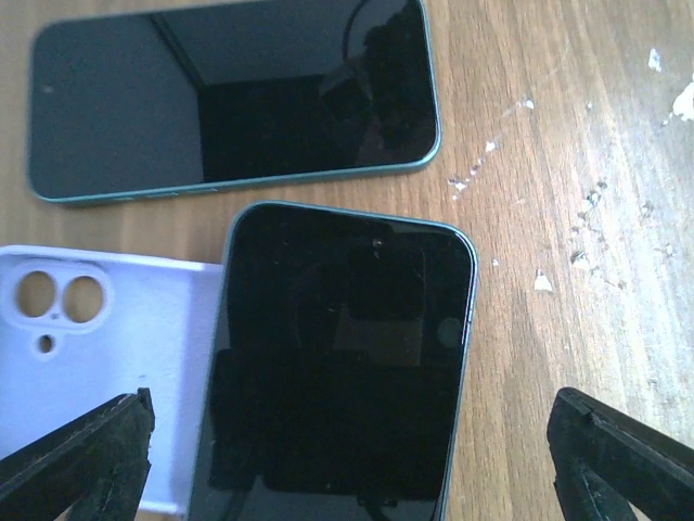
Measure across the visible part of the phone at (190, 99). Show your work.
True size ≈ 14.7 cm
Opposite edges: (29, 116), (433, 74)
Apparent size = √((433 − 29)² + (116 − 74)²) = 406 px
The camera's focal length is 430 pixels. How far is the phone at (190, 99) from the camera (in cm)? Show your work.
Depth = focal length × true size / apparent size = 430 × 14.7 / 406 = 15.6 cm
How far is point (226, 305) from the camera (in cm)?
12.1
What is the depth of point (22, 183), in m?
0.160
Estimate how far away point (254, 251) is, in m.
0.121
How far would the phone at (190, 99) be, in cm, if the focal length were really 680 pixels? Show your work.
Depth = focal length × true size / apparent size = 680 × 14.7 / 406 = 24.6 cm
